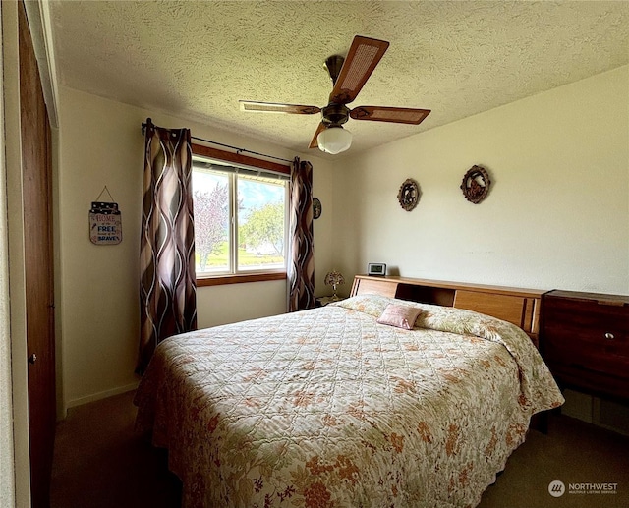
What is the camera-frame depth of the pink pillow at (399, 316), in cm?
228.5
